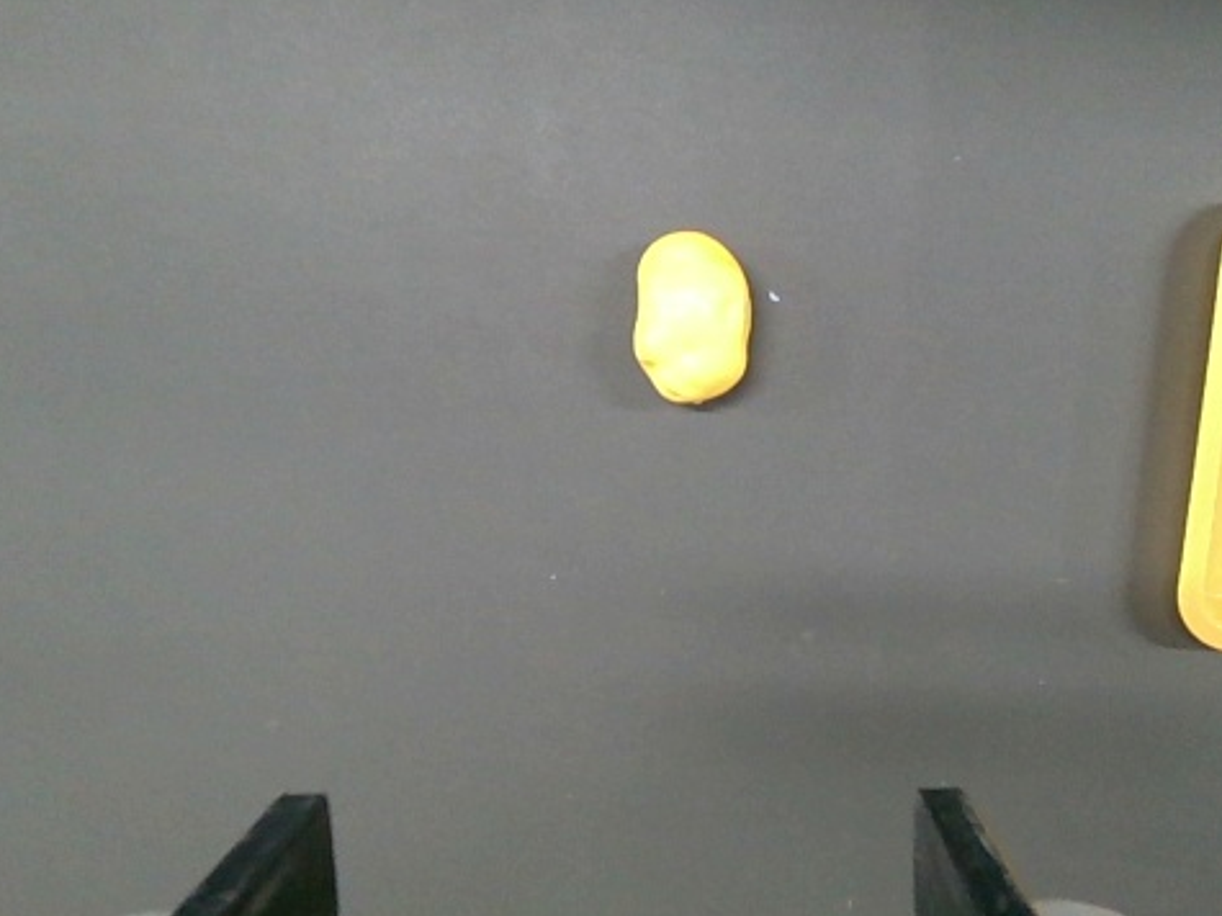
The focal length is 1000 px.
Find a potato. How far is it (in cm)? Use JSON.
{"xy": [693, 320], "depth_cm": 53.5}
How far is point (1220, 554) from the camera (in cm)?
59.4
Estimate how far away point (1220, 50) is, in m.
0.551
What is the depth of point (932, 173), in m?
0.569
